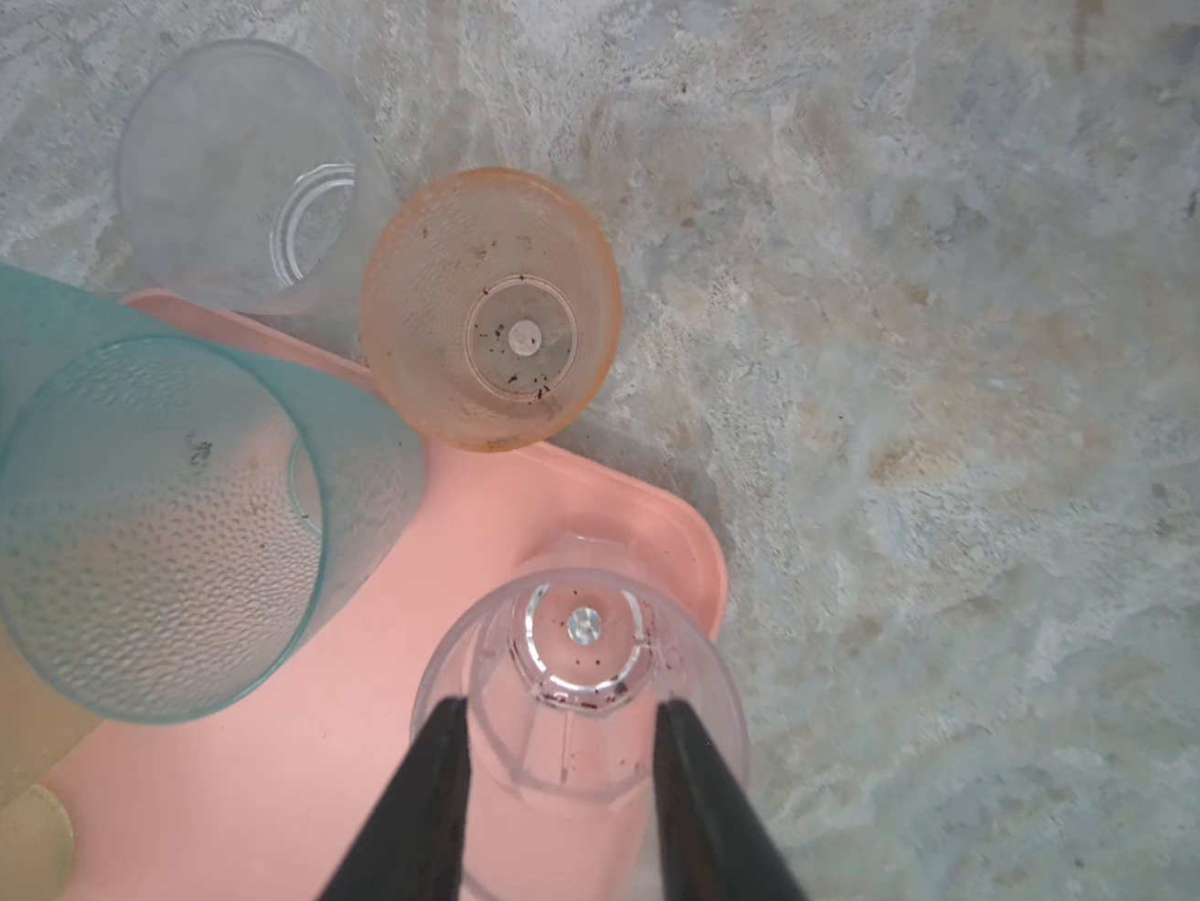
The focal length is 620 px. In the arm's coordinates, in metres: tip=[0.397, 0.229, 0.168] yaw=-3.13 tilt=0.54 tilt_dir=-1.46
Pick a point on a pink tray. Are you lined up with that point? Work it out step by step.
Pink tray: pixel (219, 809)
Where the gripper would land: (579, 553)
Error right in the picture ≈ -0.145 m
Error up in the picture ≈ -0.099 m
Picture right, in the arm's axes = (cos(yaw), sin(yaw)) = (cos(-3.13), sin(-3.13)) = (-1.000, -0.012)
Picture up, in the arm's axes = (-sin(yaw), cos(yaw)) = (0.012, -1.000)
Move = error right * picture right + error up * picture up = -0.145 * (-1.000, -0.012) + (-0.099) * (0.012, -1.000) = (0.144, 0.101) m
Target = tip + move = (0.397, 0.229) + (0.144, 0.101) = (0.541, 0.330) m
Length of the move = sqrt(0.144^2 + 0.101^2) = 0.176 m
Lined up (within 0.02 m)? 0.176 >= 0.02, so no
